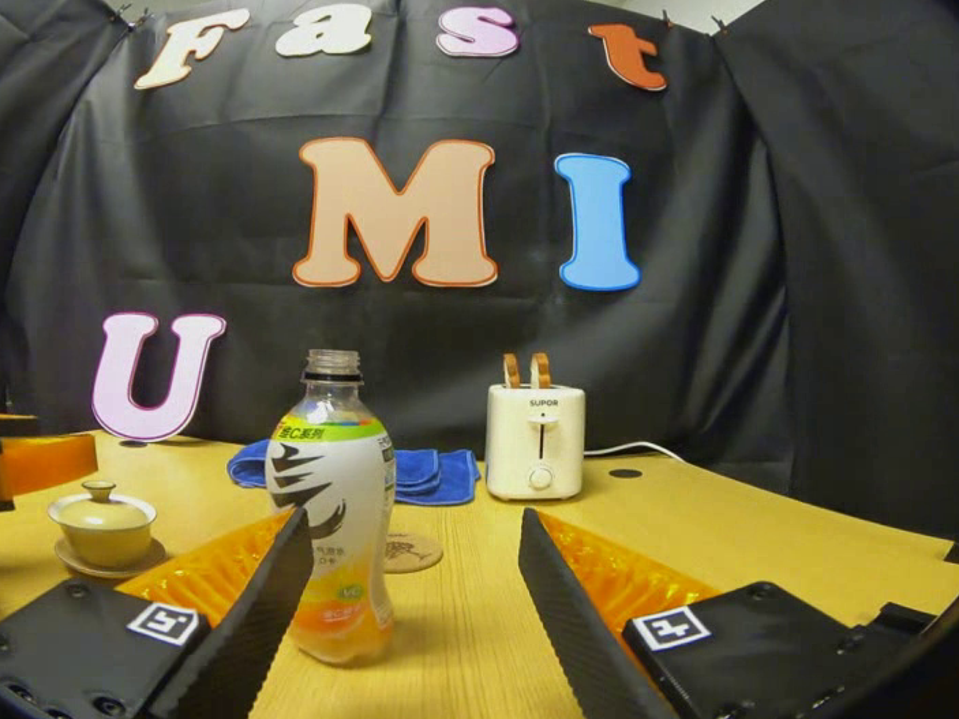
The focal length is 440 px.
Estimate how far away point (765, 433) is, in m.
0.65
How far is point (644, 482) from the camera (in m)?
0.57
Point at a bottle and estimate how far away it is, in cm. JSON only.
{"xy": [336, 508], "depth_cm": 16.9}
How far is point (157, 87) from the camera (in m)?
0.83
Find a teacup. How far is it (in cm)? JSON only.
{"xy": [102, 521], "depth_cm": 19.5}
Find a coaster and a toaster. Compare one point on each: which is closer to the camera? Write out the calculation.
Coaster: pixel (412, 550), depth ≈ 36.3 cm
Toaster: pixel (535, 439), depth ≈ 51.6 cm
Compare the depths: 36.3 < 51.6
Answer: coaster
